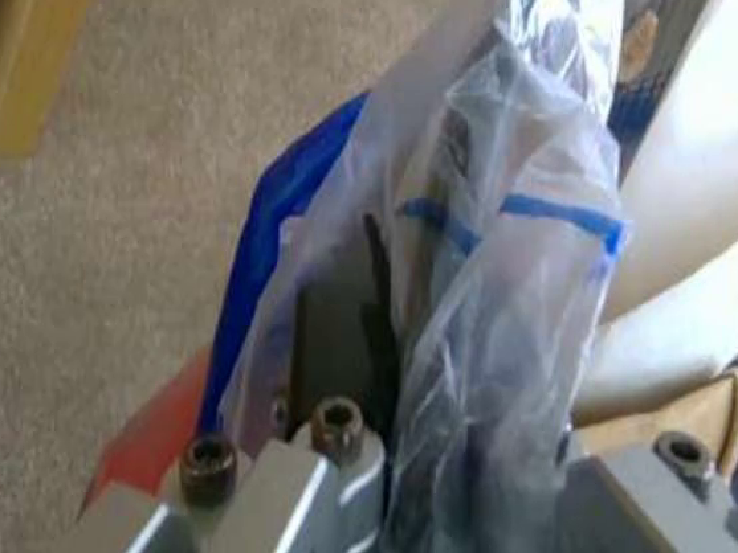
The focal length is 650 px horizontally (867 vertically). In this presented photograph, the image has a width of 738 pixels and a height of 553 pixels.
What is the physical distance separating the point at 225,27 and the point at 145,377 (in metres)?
0.238

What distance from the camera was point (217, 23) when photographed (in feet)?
1.784

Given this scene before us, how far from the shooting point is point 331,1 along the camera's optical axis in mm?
631

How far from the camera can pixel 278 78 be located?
1.885 feet

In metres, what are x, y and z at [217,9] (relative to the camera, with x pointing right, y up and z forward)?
(-0.129, 0.171, 0.546)

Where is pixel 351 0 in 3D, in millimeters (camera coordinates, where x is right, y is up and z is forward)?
(-17, 209, 649)

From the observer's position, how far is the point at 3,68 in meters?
0.369

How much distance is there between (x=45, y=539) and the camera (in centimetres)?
39.7

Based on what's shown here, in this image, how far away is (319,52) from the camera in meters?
0.611

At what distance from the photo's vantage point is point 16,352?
40.5 cm

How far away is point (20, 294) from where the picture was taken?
16.20 inches

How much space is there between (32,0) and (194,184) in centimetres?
19.6

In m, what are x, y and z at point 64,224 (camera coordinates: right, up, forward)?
(-0.210, 0.027, 0.437)

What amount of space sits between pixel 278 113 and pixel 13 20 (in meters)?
0.252

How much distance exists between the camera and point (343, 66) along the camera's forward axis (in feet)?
2.053
